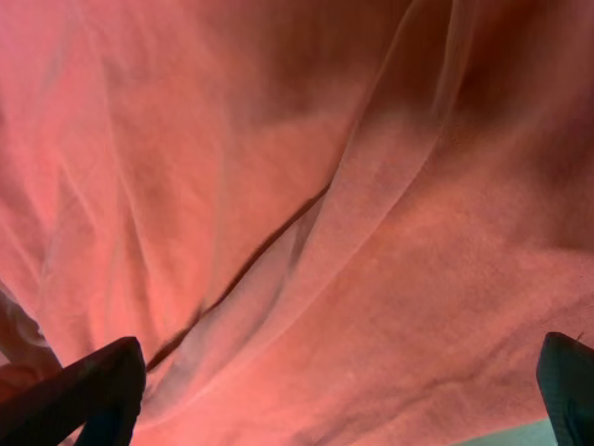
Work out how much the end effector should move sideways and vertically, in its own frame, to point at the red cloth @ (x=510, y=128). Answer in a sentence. Move 50 millimetres to the right and 47 millimetres up.
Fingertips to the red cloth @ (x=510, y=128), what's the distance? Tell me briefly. 82 millimetres, roughly.
